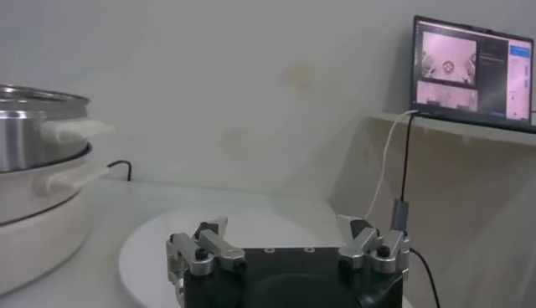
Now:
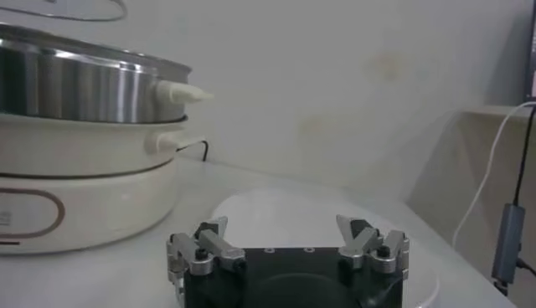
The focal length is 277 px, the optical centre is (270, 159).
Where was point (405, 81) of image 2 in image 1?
[317, 91]
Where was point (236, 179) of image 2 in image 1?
[161, 197]
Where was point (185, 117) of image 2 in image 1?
[88, 148]
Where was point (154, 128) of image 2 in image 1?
[44, 171]
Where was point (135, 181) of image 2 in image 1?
[29, 225]
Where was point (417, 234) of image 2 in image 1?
[329, 232]
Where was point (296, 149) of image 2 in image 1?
[222, 160]
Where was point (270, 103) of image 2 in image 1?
[191, 118]
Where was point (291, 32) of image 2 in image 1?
[207, 48]
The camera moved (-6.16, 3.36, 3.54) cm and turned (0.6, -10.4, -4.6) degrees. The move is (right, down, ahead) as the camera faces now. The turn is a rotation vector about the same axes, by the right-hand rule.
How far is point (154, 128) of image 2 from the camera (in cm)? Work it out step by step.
In image 1: (44, 171)
Lens distortion: small
Corrected for the turn = (44, 171) rotated by (-0.6, 10.4, 4.6) degrees = (117, 158)
Shift in x = 117 - 154 = -37 px
Pixels from centre = 117 - 270 = -153 px
Depth = (focal length × move right - pixels from centre × move ahead) / shift = (277 × (-6.16) - (-153) × 3.54) / (-37) = (-1706.32 - (-541.62)) / (-37) = -1164.7 / (-37) = 31.5 cm
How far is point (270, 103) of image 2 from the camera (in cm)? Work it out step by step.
In image 1: (191, 118)
Lens distortion: small
Corrected for the turn = (191, 118) rotated by (-0.6, 10.4, 4.6) degrees = (247, 118)
Shift in x = 247 - 270 = -23 px
Pixels from centre = 247 - 270 = -23 px
Depth = (focal length × move right - pixels from centre × move ahead) / shift = (277 × (-6.16) - (-23) × 3.54) / (-23) = (-1706.32 - (-81.42)) / (-23) = -1624.9 / (-23) = 70.6 cm
